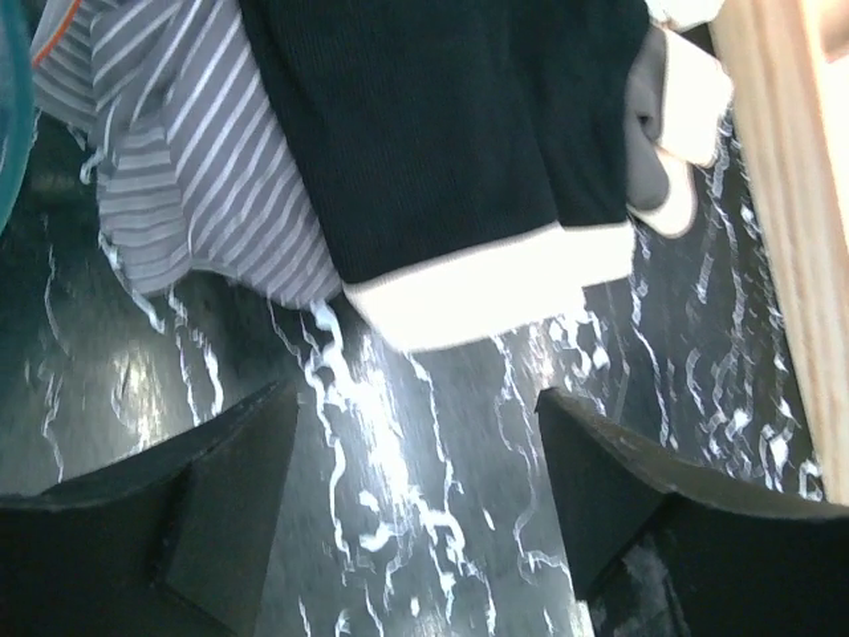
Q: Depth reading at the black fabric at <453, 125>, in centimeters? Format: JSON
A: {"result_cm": 18.6}
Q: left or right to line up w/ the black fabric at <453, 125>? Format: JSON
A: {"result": "right"}
